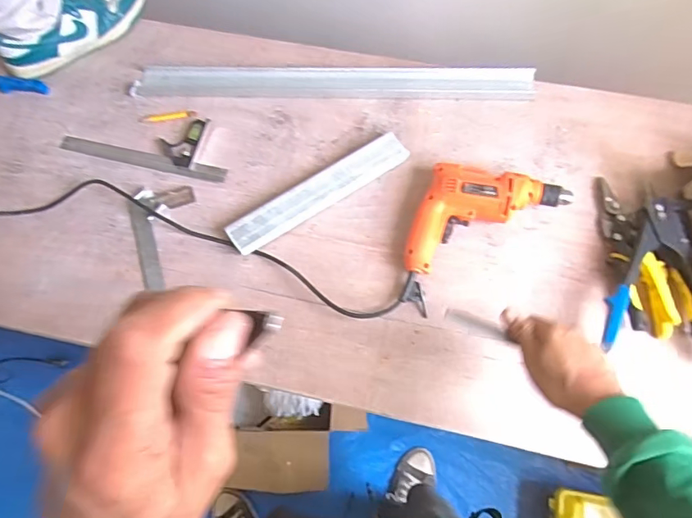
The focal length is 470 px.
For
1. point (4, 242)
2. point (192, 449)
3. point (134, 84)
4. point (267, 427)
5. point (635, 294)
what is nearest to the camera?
point (192, 449)

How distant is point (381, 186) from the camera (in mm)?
770

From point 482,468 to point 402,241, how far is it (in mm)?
845

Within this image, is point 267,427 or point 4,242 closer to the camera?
point 4,242

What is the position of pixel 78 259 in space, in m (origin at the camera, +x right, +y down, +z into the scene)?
(-0.417, 0.001, 0.737)

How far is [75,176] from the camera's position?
30.61 inches

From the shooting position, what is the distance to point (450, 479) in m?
1.26

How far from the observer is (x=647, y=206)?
0.69 m

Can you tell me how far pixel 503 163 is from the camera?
30.25 inches

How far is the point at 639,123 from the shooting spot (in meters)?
0.78

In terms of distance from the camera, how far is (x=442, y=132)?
79.5 centimetres

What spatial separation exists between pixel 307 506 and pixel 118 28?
1151mm

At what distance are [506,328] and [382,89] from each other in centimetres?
47.0

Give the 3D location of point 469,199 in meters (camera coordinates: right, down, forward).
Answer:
(0.182, -0.088, 0.696)

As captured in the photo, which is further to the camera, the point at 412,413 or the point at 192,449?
the point at 412,413

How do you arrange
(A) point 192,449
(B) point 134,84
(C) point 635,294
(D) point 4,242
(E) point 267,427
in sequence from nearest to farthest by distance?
1. (A) point 192,449
2. (C) point 635,294
3. (D) point 4,242
4. (B) point 134,84
5. (E) point 267,427

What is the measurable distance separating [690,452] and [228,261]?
1.966 ft

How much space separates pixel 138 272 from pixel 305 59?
1.551ft

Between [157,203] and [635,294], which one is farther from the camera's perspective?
[157,203]

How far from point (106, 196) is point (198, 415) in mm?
667

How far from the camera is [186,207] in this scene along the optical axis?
2.475 ft

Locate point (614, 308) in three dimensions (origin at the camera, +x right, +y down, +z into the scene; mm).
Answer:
(369, 68, 650)

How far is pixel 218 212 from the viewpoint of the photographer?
757 millimetres
